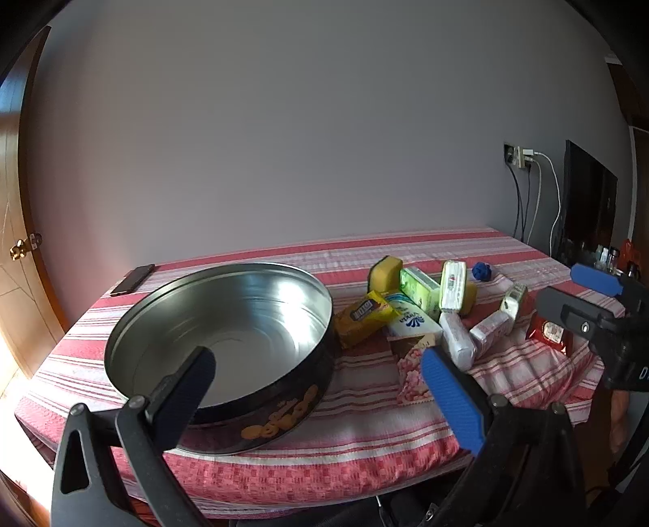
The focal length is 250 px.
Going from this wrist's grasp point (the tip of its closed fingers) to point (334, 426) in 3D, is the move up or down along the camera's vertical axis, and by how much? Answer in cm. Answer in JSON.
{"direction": "down", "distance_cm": 8.7}

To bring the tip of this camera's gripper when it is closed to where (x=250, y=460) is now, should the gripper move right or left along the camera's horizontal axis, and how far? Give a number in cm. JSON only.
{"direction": "left", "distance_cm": 5.1}

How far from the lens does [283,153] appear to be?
1.717ft

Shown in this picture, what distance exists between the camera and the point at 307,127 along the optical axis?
0.502 metres

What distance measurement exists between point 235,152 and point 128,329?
45.0 centimetres

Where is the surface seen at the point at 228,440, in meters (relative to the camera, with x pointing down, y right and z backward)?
(0.116, -0.063, -0.140)

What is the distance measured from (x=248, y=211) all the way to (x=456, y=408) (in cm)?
58.7

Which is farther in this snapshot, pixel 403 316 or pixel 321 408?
pixel 403 316

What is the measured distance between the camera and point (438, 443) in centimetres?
14.3

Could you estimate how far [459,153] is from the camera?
56.4 centimetres

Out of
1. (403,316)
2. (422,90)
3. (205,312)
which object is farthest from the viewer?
(422,90)

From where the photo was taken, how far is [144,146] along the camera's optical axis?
0.452 m

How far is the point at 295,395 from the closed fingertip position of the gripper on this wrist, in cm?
6.4

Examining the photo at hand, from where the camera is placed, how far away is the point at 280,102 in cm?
46.6

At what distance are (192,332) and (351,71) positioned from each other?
646 millimetres

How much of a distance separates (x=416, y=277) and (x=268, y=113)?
1.582 feet

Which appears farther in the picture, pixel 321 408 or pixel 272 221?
pixel 272 221

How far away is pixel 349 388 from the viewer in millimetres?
211

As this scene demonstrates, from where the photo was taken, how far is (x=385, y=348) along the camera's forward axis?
25.3 cm

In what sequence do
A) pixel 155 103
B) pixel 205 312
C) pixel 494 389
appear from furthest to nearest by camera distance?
1. pixel 155 103
2. pixel 205 312
3. pixel 494 389

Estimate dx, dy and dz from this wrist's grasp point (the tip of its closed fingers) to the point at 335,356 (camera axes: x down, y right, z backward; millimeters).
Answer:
(48, 20, -119)

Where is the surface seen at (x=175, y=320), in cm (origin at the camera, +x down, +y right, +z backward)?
(6.1, -19.9, -30.2)

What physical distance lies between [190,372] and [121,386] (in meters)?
0.196

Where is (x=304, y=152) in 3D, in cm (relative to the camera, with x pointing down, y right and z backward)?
(-29.2, -3.1, -52.9)

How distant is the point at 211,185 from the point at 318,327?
0.457 meters

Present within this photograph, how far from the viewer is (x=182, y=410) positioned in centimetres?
7.0

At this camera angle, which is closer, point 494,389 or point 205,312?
point 494,389
